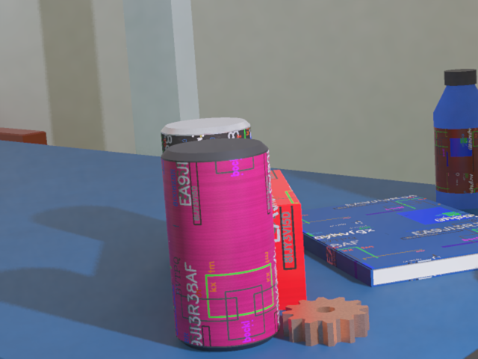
Calculate the distance from the gear at (326, 321) to the can at (221, 243). A rough figure will do.
approx. 80 mm
Which is the closer of the two, the book at (393, 239) or the can at (221, 243)?
the can
Farther one, the bottle at (457, 140) or the gear at (326, 321)?
the bottle
The point at (359, 221) is how far from the camera? A rough figure will do.
approx. 880 mm
Depth reading at the point at (399, 68)? A rough figure will do.
approx. 3441 mm
Estimate the depth separation of the point at (428, 138) relative to the point at (269, 295). A rough figure will do.
approx. 2896 mm
distance from camera to the point at (423, 176)? A rough figure will do.
approx. 3533 mm
how far away is the point at (157, 216) from the camera in this shot
A rough figure will do.
approx. 1024 mm
